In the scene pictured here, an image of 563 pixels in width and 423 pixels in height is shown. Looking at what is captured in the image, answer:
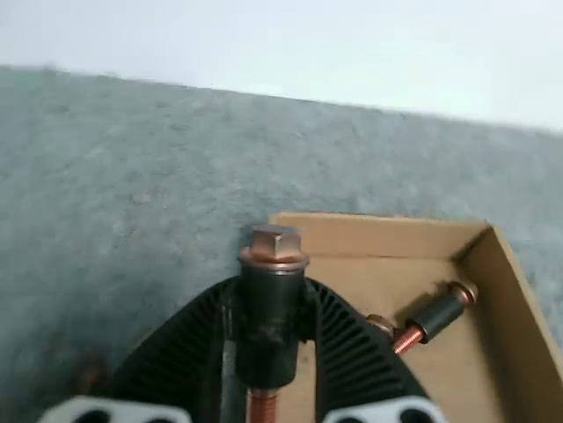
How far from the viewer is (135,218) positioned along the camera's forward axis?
11.46 inches

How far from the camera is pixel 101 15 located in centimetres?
36.6

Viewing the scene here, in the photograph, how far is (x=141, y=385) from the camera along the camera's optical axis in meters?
0.077

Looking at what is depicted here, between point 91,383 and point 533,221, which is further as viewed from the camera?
point 533,221

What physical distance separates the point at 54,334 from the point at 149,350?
183mm

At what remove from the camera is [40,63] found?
40.2cm

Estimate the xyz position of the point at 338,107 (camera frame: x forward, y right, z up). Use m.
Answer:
(0.412, 0.048, 0.108)

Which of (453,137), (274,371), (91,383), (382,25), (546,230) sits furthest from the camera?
(453,137)

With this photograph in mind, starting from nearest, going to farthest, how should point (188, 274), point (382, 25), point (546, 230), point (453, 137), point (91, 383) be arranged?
point (91, 383), point (188, 274), point (546, 230), point (382, 25), point (453, 137)

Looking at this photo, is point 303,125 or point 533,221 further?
point 303,125

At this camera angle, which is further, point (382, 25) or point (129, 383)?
point (382, 25)

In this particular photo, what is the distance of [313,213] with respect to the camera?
0.843ft

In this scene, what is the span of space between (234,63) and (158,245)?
20.8 cm

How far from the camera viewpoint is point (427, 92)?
0.404 metres

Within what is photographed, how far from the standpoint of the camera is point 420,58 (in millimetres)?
380

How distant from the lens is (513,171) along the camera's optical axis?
0.368 meters

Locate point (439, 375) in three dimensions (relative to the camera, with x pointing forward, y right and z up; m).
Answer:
(0.231, 0.085, -0.095)

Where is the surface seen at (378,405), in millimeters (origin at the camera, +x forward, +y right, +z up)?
(76, 16, -37)

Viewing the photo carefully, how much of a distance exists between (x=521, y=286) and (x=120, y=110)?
0.356 metres

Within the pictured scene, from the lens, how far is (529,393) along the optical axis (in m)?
0.216

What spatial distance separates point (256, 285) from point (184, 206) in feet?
0.676

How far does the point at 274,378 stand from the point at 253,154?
26.0cm

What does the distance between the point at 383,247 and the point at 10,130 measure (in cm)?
32.8
